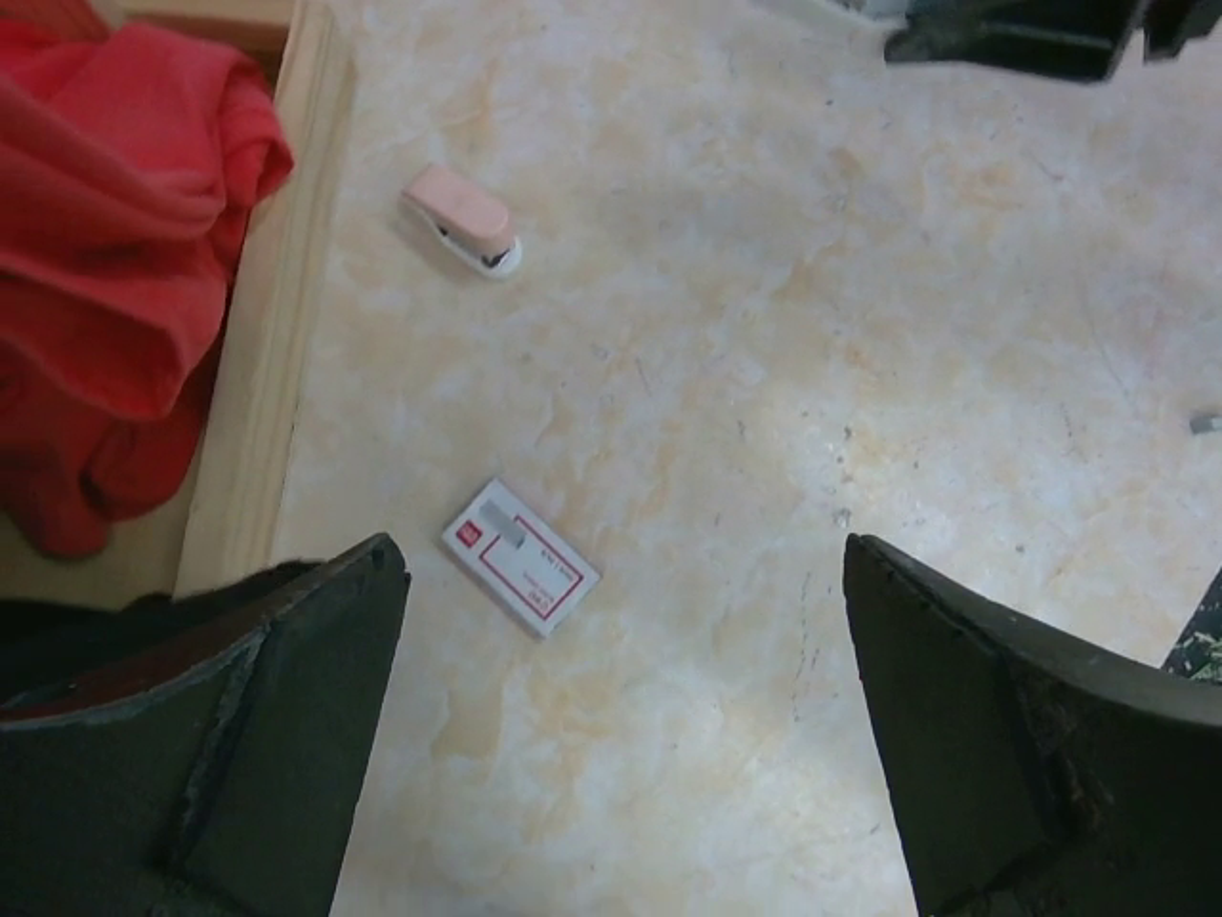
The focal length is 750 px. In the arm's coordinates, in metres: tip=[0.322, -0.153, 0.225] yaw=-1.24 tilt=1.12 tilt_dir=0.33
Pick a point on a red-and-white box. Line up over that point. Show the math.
Red-and-white box: pixel (522, 558)
Where the gripper would land: (632, 612)
Offset right in the picture ≈ -0.050 m
Offset up in the picture ≈ 0.024 m
Picture right, in the arm's axes = (cos(yaw), sin(yaw)) = (cos(-1.24), sin(-1.24)) = (0.325, -0.946)
Picture up, in the arm's axes = (-sin(yaw), cos(yaw)) = (0.946, 0.325)
Move = offset right × picture right + offset up × picture up = -0.050 × (0.325, -0.946) + 0.024 × (0.946, 0.325) = (0.006, 0.055) m
Target = tip + move = (0.322, -0.153) + (0.006, 0.055) = (0.328, -0.098) m
Distance to move = √(0.006² + 0.055²) = 0.055 m
Lined up to begin with (within 0.02 m)? 0.055 ≥ 0.02, so no
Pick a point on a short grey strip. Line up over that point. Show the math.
Short grey strip: pixel (499, 516)
Where the gripper would land: (632, 612)
Offset right in the picture ≈ -0.061 m
Offset up in the picture ≈ 0.042 m
Picture right, in the arm's axes = (cos(yaw), sin(yaw)) = (cos(-1.24), sin(-1.24)) = (0.325, -0.946)
Picture up, in the arm's axes = (-sin(yaw), cos(yaw)) = (0.946, 0.325)
Move = offset right × picture right + offset up × picture up = -0.061 × (0.325, -0.946) + 0.042 × (0.946, 0.325) = (0.020, 0.071) m
Target = tip + move = (0.322, -0.153) + (0.020, 0.071) = (0.342, -0.082) m
Distance to move = √(0.020² + 0.071²) = 0.074 m
Lined up to begin with (within 0.02 m)? 0.074 ≥ 0.02, so no
